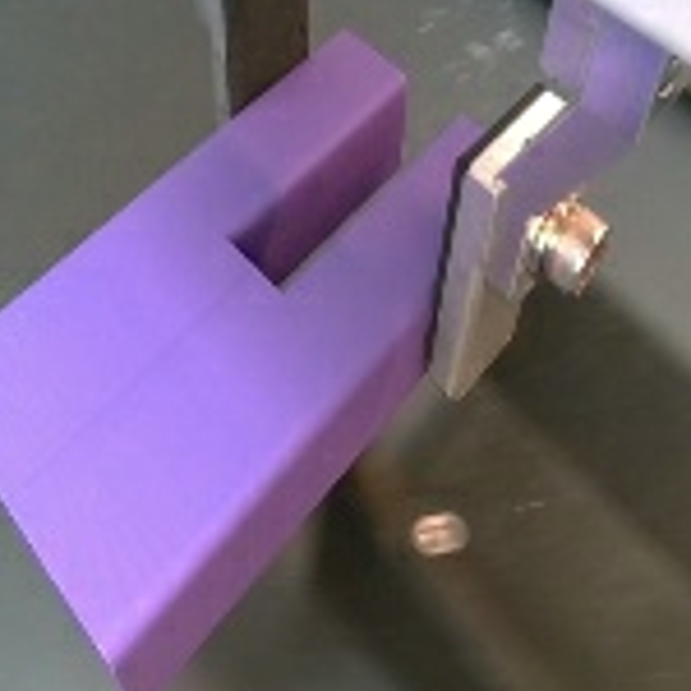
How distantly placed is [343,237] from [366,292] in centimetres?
1.1

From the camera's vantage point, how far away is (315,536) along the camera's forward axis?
0.217 meters

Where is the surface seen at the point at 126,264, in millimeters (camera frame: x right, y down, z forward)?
(-40, -11, 130)

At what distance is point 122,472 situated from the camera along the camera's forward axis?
0.110m

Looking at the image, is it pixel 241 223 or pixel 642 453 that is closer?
pixel 241 223

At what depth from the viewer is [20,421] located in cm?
11.3

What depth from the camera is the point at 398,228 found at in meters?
0.138

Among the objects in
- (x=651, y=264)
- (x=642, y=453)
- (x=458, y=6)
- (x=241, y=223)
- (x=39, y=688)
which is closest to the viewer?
(x=241, y=223)

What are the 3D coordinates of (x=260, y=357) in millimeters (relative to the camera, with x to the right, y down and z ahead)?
(-15, 2, 122)

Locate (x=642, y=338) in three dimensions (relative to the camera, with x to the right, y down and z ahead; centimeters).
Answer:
(10.5, -0.2, 26.0)

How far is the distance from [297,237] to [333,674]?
3.93 inches

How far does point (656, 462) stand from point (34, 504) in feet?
0.636

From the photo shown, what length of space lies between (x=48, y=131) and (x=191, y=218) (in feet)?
0.575

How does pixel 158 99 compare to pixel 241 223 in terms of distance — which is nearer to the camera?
pixel 241 223

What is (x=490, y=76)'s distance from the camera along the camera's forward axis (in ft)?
1.033

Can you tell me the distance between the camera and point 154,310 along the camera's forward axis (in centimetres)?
12.5

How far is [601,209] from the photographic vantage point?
0.942 feet

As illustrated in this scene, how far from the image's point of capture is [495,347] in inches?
5.45

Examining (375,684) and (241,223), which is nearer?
(241,223)

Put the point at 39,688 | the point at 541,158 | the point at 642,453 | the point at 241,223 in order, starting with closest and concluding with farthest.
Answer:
1. the point at 541,158
2. the point at 241,223
3. the point at 39,688
4. the point at 642,453

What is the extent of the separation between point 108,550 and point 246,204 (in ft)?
0.191

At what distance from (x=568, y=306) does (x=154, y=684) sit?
195 millimetres

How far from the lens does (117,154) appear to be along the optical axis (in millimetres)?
279
